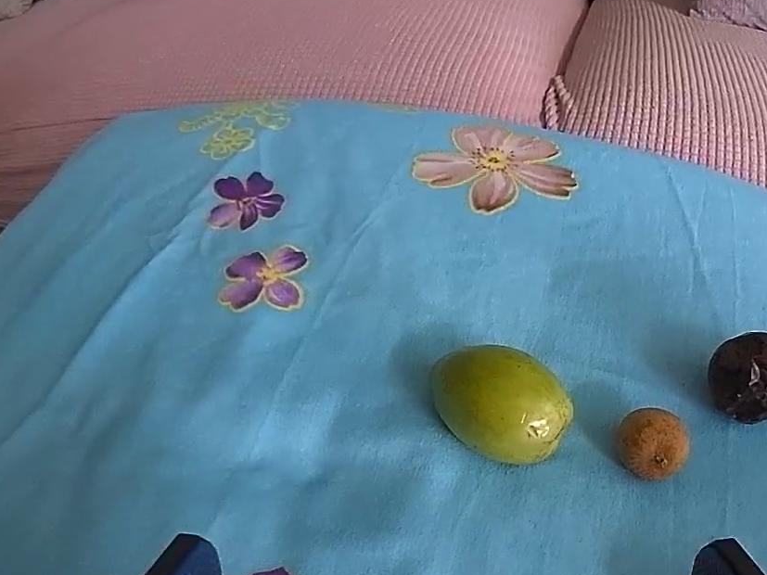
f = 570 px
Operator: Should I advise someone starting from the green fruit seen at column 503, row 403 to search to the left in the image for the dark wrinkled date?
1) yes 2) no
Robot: 2
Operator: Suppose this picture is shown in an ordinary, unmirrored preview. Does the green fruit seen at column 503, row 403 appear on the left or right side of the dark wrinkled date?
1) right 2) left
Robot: 2
